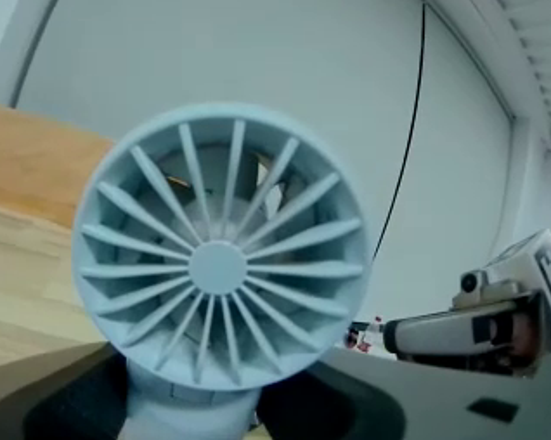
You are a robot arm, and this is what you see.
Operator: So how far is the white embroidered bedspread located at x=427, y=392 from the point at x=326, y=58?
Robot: I can't find the white embroidered bedspread in this picture.
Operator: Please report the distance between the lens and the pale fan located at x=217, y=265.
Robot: The camera is 0.055 m from the pale fan located at x=217, y=265.
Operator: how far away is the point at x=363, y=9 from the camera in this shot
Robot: 1.178 m or so.
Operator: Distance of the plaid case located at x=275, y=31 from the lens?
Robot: I can't answer that: there isn't a plaid case in the photo.
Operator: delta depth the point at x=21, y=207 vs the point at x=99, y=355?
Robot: I'd say 0.392 m.
